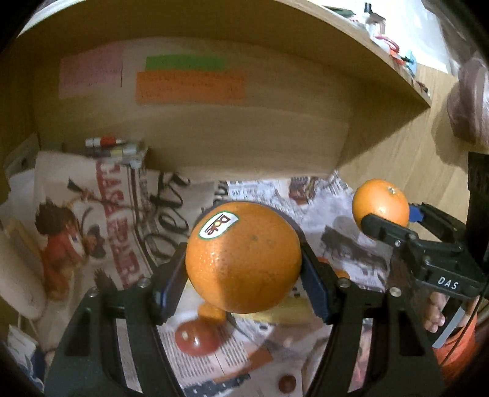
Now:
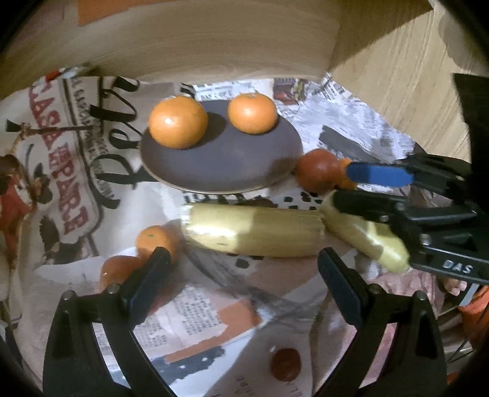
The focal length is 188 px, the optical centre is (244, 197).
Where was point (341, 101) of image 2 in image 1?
[343, 196]
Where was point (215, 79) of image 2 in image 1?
[245, 177]
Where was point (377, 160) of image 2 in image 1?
[365, 252]
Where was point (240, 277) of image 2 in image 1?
[262, 335]
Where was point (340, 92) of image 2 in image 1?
[344, 188]
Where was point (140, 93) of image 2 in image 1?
[188, 188]
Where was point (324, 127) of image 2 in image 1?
[326, 227]
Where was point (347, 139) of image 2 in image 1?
[343, 236]
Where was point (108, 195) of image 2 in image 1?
hidden
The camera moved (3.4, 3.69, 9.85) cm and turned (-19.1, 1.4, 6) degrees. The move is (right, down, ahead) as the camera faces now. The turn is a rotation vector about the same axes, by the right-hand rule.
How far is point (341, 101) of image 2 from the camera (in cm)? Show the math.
Match in image 1: (343, 196)
Lens distortion: too large to triangulate
Estimated depth ≈ 35.8 cm
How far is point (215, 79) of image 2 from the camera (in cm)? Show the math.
Match in image 1: (245, 177)
Lens distortion: too large to triangulate
Estimated depth ≈ 30.3 cm
